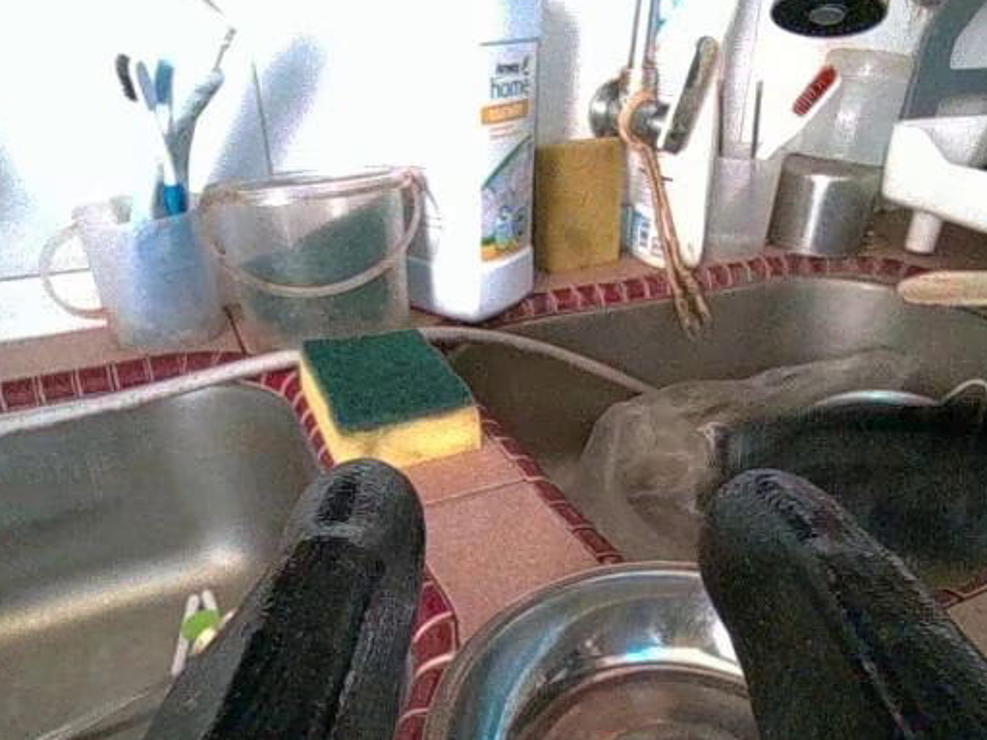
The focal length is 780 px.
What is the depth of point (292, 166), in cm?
50.5
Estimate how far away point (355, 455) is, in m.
0.352
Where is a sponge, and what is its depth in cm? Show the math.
Pixel: (384, 396)
Opposite edges: (311, 407), (468, 391)
Span in the image = √((468 - 311)² + (407 - 391)²) = 158 px
Real span ≈ 7.7 cm
Distance from the camera = focal length · real span / span in the image = 780 · 7.7 / 158 = 38.0 cm
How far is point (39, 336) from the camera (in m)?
0.483
